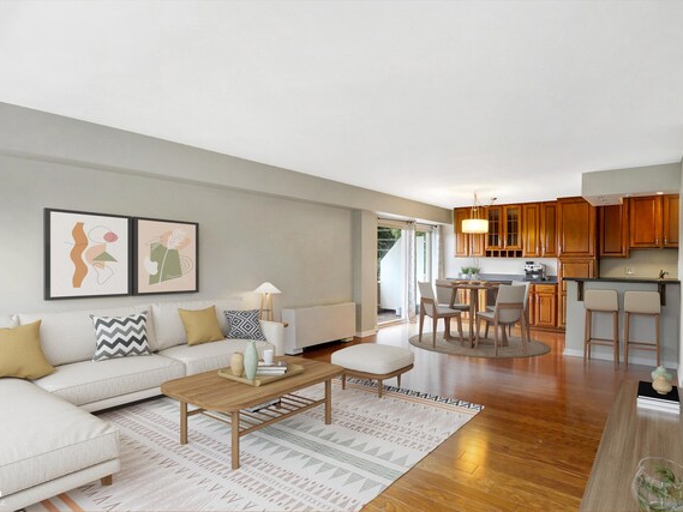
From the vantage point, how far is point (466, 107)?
317 cm

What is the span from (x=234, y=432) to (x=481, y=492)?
1488mm

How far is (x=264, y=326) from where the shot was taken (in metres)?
4.78

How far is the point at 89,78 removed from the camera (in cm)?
280

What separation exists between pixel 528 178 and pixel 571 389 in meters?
2.89

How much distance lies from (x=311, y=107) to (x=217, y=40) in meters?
1.05

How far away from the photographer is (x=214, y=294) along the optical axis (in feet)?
16.7

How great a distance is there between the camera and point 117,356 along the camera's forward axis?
3777 millimetres

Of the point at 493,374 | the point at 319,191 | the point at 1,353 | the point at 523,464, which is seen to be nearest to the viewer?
the point at 523,464

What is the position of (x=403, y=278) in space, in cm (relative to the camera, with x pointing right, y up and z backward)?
(127, -46, -853)

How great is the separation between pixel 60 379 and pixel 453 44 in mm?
3503

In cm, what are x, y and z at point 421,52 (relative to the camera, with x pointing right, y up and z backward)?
(45, 114, -235)

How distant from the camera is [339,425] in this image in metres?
3.30

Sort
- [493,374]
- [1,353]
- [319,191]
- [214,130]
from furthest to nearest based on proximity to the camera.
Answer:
1. [319,191]
2. [493,374]
3. [214,130]
4. [1,353]

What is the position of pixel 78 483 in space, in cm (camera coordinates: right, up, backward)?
(-138, -120, -226)

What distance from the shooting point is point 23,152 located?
11.2ft

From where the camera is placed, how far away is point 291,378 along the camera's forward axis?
3182 millimetres

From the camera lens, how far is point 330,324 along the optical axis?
20.7 feet

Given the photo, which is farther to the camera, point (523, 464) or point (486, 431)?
point (486, 431)

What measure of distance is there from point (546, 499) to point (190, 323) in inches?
135

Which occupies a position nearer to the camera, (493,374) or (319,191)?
(493,374)

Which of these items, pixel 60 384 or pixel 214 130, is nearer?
pixel 60 384

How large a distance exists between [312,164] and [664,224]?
5641mm
